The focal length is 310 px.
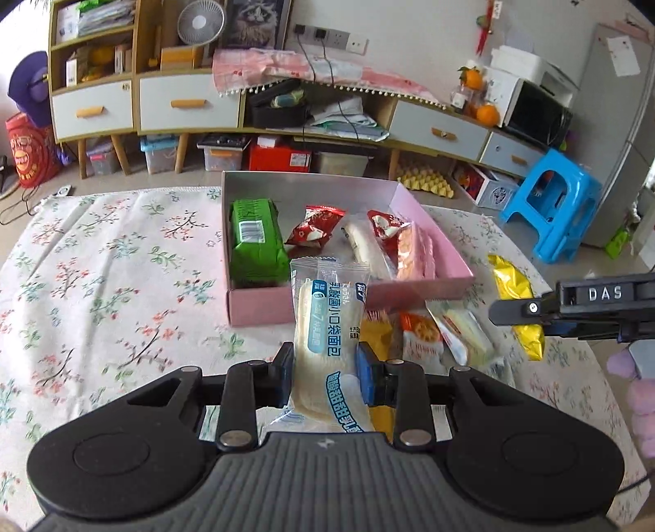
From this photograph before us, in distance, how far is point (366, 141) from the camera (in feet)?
3.485

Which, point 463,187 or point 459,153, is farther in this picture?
point 463,187

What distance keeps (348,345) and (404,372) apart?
4.4cm

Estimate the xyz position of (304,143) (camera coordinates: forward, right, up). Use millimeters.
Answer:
(1038, -75, 493)

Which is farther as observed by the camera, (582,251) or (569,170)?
(582,251)

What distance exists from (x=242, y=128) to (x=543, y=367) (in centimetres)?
107.2

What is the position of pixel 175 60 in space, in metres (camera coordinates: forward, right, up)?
(0.714, -0.489, 0.712)

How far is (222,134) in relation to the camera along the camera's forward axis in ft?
3.242

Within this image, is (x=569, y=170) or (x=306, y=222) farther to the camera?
(x=569, y=170)

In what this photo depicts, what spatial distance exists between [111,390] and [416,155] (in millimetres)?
1525

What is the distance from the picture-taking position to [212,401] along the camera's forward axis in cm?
9.0

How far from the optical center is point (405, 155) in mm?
1367

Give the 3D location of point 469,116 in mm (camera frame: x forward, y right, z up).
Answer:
(1069, 622, 696)

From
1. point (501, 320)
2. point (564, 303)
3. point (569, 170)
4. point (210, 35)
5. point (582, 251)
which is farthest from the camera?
point (582, 251)

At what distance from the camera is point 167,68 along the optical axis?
2.389ft

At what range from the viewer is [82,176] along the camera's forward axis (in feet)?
2.980

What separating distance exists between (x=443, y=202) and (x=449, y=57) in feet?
2.371

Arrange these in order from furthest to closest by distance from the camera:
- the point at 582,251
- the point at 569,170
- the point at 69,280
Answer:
1. the point at 582,251
2. the point at 569,170
3. the point at 69,280

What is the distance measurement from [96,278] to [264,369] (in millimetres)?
258

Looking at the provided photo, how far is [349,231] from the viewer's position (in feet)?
1.158

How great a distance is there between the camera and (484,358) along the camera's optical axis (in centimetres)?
26.3

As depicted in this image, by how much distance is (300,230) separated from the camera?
320 millimetres

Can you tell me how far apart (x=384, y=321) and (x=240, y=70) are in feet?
3.113
